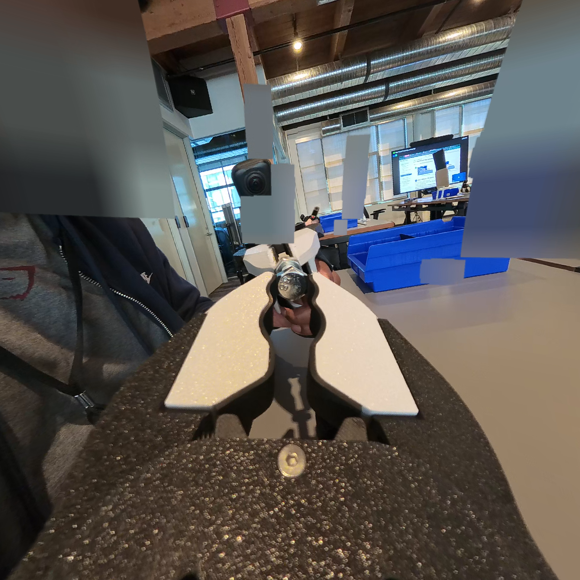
Measured from the camera, the farther of the table at (470, 345) and the spot at (576, 284) is the spot at (576, 284).
Measured from the camera, the farther of the spot at (203, 14) and the spot at (221, 408) is the spot at (203, 14).
Measured from the camera, the farther of the spot at (28, 437) and the spot at (387, 498) is the spot at (28, 437).
Measured from the camera, the farther of the spot at (161, 61) and the spot at (104, 313) is the spot at (161, 61).
The distance of the table at (470, 345) from the spot at (28, 437) is about 42.7 cm.
distance from the spot at (104, 313) to the spot at (161, 61) is roughly 460.9 cm
